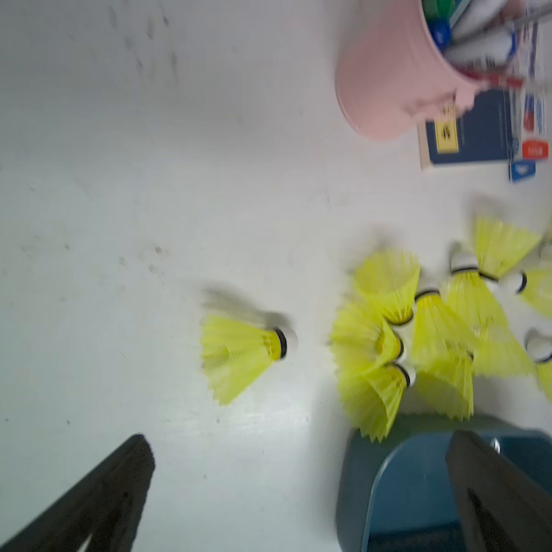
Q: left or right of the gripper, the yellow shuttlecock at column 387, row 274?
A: right
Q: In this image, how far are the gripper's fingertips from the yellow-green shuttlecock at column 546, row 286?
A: roughly 15.5 inches
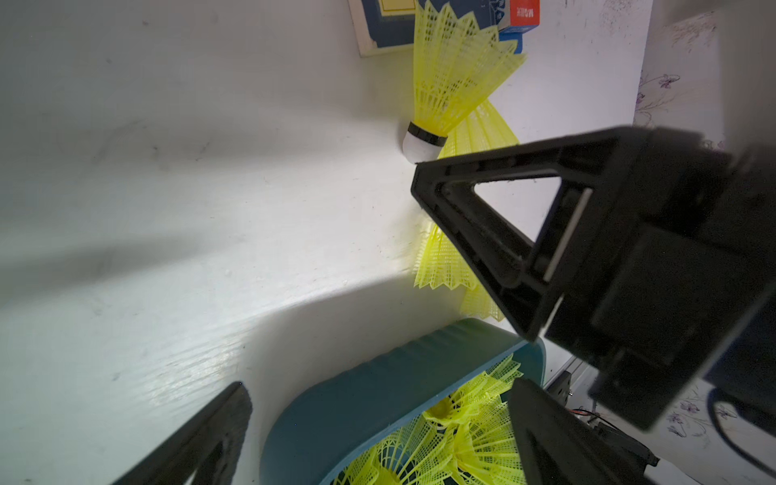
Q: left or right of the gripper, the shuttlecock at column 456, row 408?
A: right
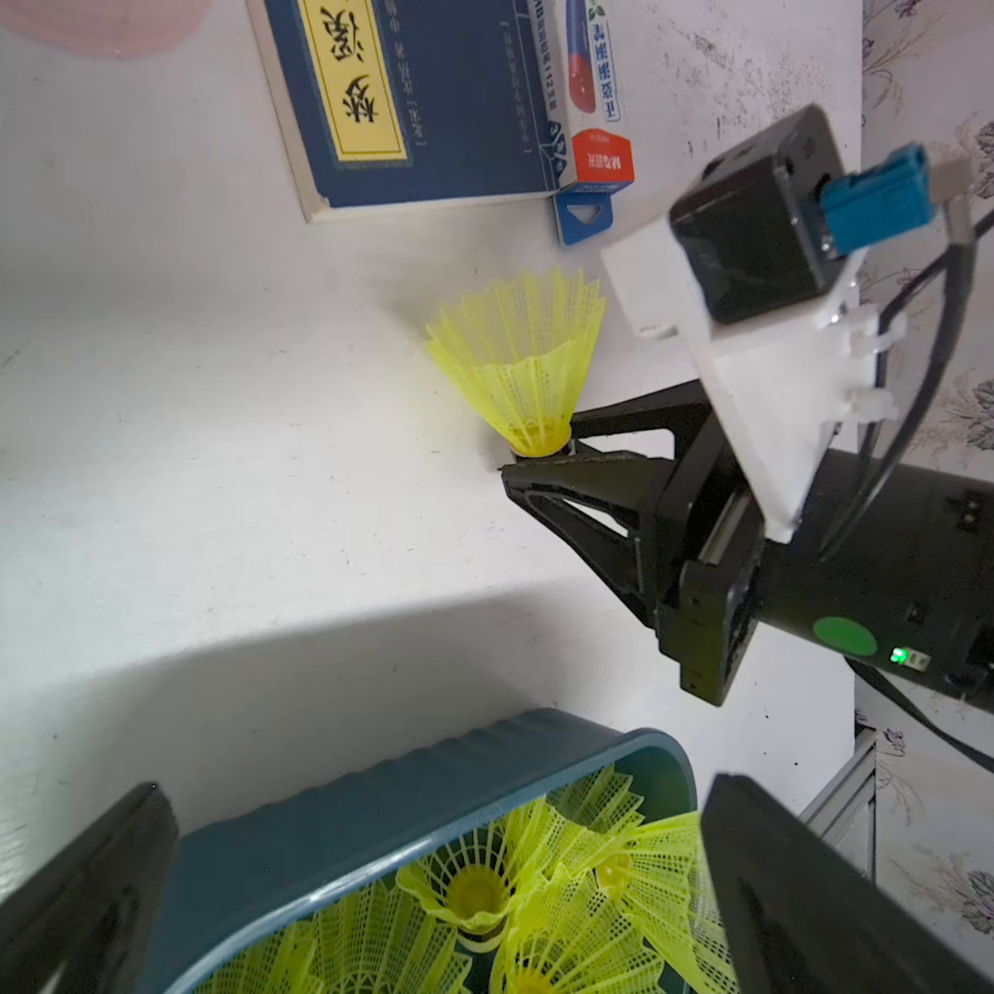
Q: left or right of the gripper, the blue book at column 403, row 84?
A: left
